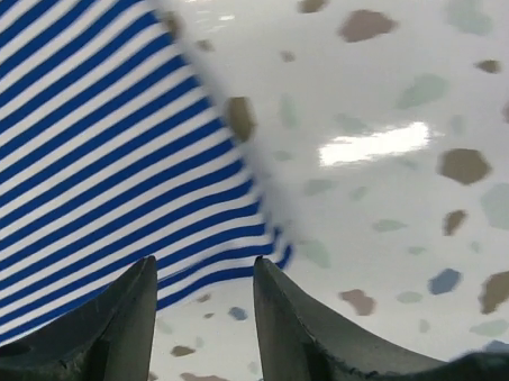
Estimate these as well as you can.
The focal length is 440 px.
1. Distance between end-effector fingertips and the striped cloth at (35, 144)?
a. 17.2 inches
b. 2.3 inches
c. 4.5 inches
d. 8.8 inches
c. 4.5 inches
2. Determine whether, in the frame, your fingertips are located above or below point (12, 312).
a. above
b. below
a. above
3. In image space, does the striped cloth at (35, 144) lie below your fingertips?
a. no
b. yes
a. no
